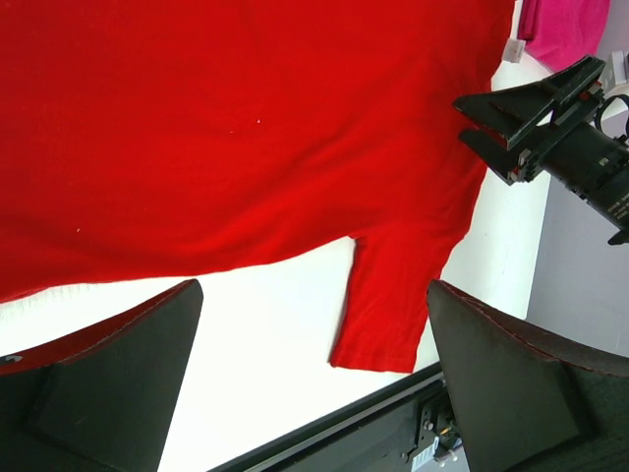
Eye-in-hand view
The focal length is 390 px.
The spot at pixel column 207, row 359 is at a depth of 31 cm.
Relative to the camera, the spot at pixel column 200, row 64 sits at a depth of 26 cm.
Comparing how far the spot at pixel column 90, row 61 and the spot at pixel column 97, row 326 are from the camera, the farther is the spot at pixel column 90, row 61.
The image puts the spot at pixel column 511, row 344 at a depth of 8 cm.
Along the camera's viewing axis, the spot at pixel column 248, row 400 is 34 cm out.
